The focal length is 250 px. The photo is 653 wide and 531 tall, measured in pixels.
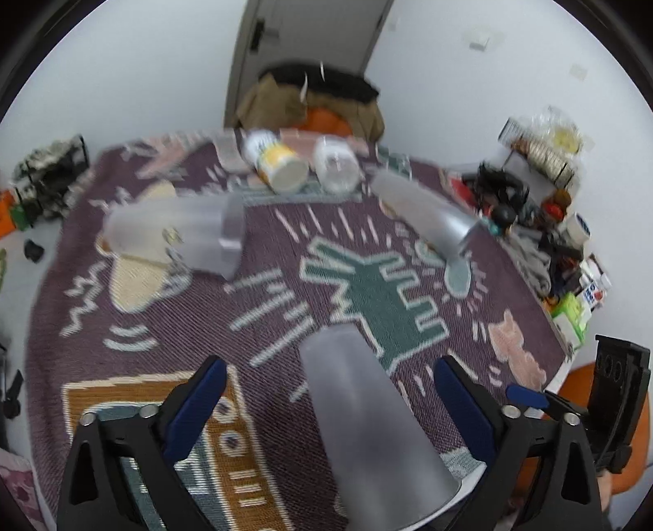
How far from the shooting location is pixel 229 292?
0.236m

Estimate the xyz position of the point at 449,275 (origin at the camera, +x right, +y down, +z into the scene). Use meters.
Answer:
(0.183, 0.012, 0.345)

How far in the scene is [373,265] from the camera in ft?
1.037

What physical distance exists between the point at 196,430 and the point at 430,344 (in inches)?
9.89

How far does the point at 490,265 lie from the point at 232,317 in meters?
0.438

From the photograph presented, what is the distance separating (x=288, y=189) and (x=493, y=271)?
1.261 ft

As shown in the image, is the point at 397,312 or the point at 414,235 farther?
the point at 414,235

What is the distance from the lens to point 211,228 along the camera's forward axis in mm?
190

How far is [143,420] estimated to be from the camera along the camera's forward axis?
5.4cm

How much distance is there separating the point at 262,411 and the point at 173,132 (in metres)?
1.725

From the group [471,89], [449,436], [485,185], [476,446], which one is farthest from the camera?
[471,89]

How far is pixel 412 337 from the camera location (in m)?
0.257

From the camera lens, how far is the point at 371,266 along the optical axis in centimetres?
31.4

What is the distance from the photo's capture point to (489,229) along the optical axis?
19.04 inches

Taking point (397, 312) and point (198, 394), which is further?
point (397, 312)

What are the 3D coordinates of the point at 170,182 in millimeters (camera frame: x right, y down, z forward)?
(-241, -132, 324)

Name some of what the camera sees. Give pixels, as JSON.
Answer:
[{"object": "frosted cup", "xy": [375, 426]}]

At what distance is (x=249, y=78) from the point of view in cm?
119.1
